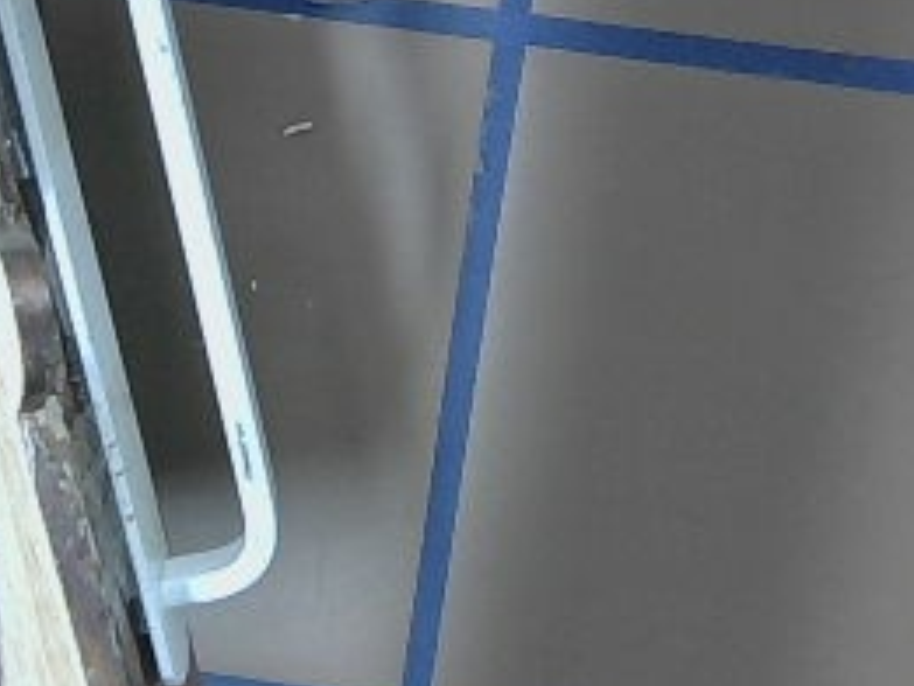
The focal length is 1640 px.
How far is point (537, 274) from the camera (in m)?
0.507
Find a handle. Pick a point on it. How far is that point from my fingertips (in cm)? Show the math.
Where the fingertips would meet: at (484, 559), depth ~ 15.9 cm
Handle: at (218, 572), depth ~ 37.8 cm
Ahead = object depth - fingertip depth = 37.8 - 15.9 = 21.9 cm
Right of the fingertips ~ -4.6 cm
Down from the fingertips ~ 5.6 cm
Total distance = sqrt(ahead**2 + right**2 + down**2) = sqrt(21.9**2 + (-4.6)**2 + 5.6**2) = 23.1 cm
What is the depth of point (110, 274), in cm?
51.8
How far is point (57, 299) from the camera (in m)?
0.349
